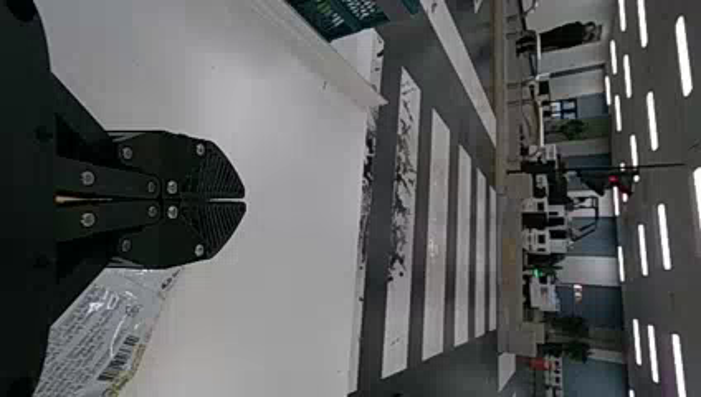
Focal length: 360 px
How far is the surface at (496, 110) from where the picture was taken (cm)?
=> Somewhere near 646.7 centimeters.
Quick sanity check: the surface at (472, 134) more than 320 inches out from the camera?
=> Nope
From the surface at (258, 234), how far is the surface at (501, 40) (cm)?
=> Roughly 745.8 centimeters in a straight line.
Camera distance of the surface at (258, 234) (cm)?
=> 43.8 centimeters or so.
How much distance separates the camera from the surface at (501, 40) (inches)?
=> It's 262.4 inches away.
